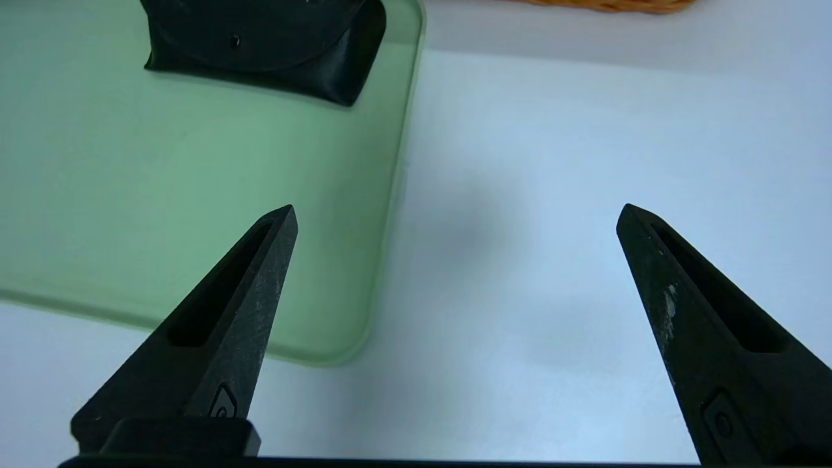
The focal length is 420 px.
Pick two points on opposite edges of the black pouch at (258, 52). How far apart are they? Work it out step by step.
Real size ≈ 16.4 cm
Endpoints: (151, 52), (376, 52)
Apparent size = 376 - 151 = 225 px
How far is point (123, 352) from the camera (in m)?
0.290
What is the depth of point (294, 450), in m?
0.265
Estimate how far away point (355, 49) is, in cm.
28.1
